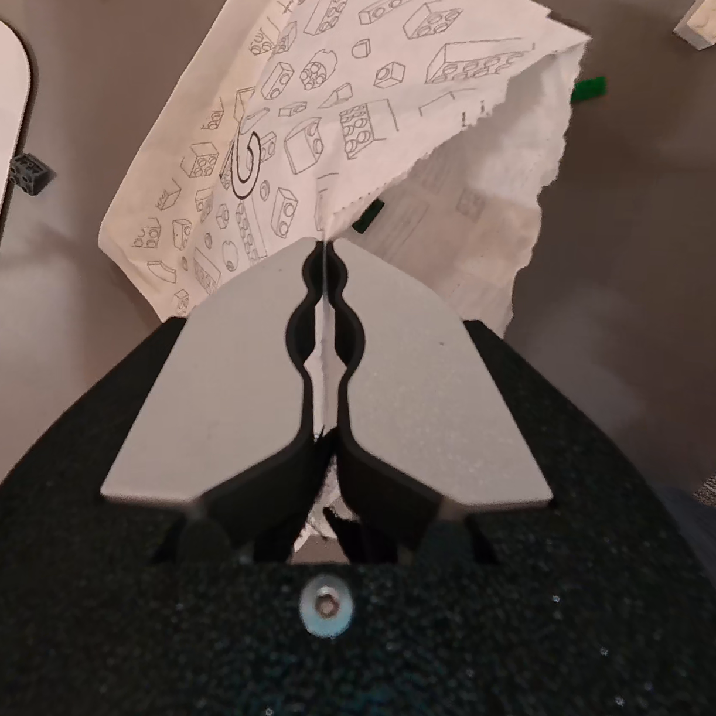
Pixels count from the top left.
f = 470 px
The range offset of the torn paper bag located at [306, 92] beyond the surface at [255, 283] is 0.070 meters.
The range offset of the surface at [390, 59] beyond the surface at [287, 259] is 0.047 meters.
The range offset of the surface at [658, 318] beyond the surface at [165, 503] is 0.199 meters.
The surface at [44, 4] has a depth from the camera of 0.205 meters.
The Euclidean distance from the surface at [323, 164] to the torn paper bag located at [306, 92] measures 0.052 meters.
The camera sees the surface at [323, 164] at a depth of 0.146 meters.
Straight-line distance, the surface at [255, 283] to the surface at [44, 4]: 0.240 meters.
A string stretched from the surface at [658, 318] to the surface at [390, 59] would measure 0.200 meters.
